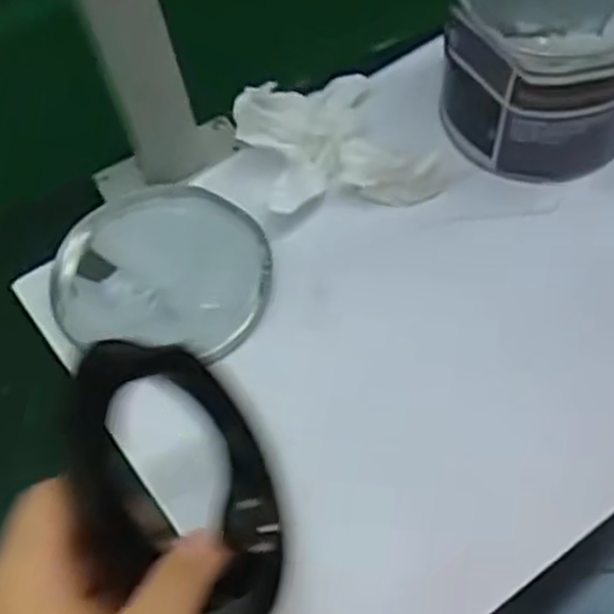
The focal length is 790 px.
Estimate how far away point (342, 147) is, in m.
0.494
